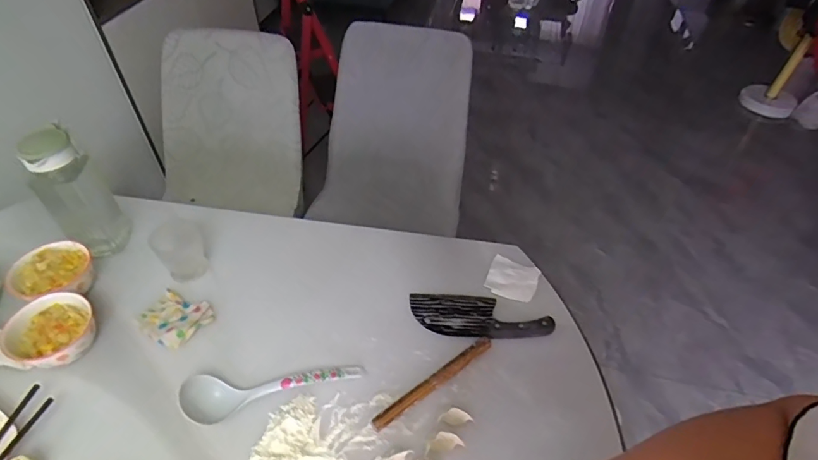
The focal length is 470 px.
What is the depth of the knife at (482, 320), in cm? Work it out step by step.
Edge pixels: (412, 312), (555, 322)
Physical span parallel to the image plane ≈ 24.9 cm
Apparent span = √((555 - 412)² + (322 - 312)²) = 143 px
Depth = focal length · physical span / apparent span = 470 · 24.9 / 143 = 81.8 cm
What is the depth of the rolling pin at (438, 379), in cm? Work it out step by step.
Edge pixels: (373, 427), (490, 339)
Physical span parallel to the image plane ≈ 22.6 cm
Apparent span = √((490 - 373)² + (427 - 339)²) = 146 px
Depth = focal length · physical span / apparent span = 470 · 22.6 / 146 = 72.8 cm
